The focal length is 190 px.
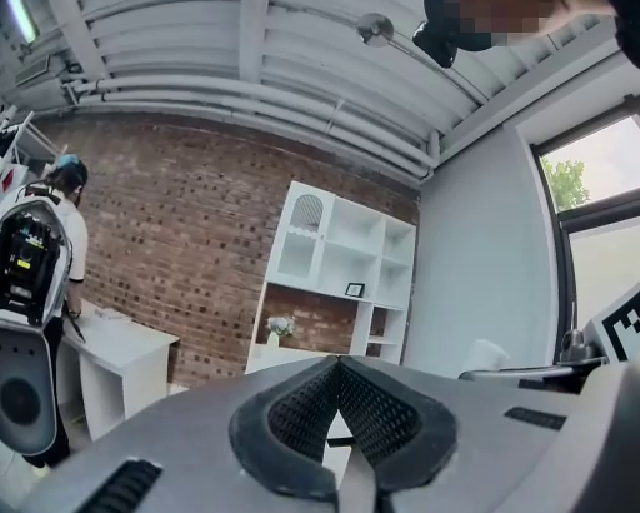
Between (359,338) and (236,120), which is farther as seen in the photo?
(236,120)

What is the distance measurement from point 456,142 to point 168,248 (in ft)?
8.049

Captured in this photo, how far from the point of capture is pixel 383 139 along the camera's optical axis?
4.261 ft

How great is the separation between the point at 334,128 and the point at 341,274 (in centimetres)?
115.8

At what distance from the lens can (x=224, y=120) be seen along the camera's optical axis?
1.415m

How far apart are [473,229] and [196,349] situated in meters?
2.205

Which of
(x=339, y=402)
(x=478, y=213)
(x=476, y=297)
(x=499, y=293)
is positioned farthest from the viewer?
(x=478, y=213)

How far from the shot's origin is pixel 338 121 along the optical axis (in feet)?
4.459

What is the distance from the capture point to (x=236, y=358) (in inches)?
46.17

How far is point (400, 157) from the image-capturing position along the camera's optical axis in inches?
57.12

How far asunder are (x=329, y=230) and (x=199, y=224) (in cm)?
96.2

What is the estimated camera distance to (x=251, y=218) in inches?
53.60

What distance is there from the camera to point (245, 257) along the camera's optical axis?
1307 mm

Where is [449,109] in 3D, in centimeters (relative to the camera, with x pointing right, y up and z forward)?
(108.8, 129.2, 117.2)

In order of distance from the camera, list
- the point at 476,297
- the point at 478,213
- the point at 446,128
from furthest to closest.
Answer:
the point at 446,128 → the point at 478,213 → the point at 476,297

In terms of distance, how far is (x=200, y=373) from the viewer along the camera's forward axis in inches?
42.71

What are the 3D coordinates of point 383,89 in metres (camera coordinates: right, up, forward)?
(0.488, 1.380, 1.202)

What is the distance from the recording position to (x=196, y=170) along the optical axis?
4.268 ft

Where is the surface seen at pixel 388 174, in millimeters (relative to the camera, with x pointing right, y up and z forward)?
(684, 844, 1764)

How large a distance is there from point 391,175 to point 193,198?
70.98 inches

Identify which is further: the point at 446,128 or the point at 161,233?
the point at 446,128

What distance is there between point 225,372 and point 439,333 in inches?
64.36

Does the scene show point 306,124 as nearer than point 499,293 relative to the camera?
No
